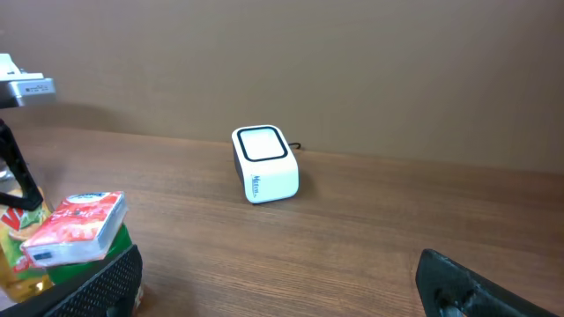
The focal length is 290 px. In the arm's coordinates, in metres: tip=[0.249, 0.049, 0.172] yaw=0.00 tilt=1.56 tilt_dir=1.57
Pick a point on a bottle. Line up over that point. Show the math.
Bottle: at (26, 210)
Going straight down, the gripper lands: below the image
Error right in the image ≈ -0.235 m
Error up in the image ≈ 0.145 m
Image right, in the arm's axes = (cos(yaw), sin(yaw)) = (cos(0.00), sin(0.00)) = (1.000, 0.000)
Image up, in the arm's axes = (-sin(yaw), cos(yaw)) = (0.000, 1.000)
Move = error right × image right + error up × image up = -0.235 × (1.000, 0.000) + 0.145 × (0.000, 1.000) = (-0.235, 0.145) m
New position = tip + move = (0.249, 0.049) + (-0.235, 0.145) = (0.014, 0.194) m
Length of the move = √((-0.235)² + 0.145²) = 0.276 m
Already lined up (within 0.02 m)? 0.276 ≥ 0.02, so no
